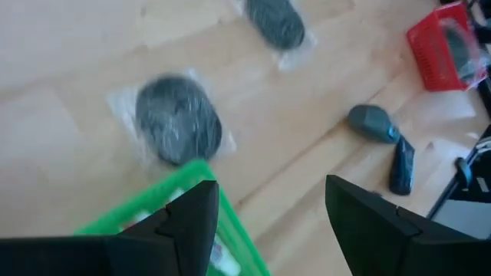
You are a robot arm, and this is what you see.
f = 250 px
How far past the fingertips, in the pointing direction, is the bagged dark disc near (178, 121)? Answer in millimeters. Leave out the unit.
148

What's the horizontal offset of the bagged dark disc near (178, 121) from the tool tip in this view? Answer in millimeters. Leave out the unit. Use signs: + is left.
+81

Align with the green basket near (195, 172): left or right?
left

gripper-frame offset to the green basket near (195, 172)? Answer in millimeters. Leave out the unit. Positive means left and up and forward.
[+55, -42, +92]

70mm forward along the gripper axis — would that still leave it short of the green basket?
Yes

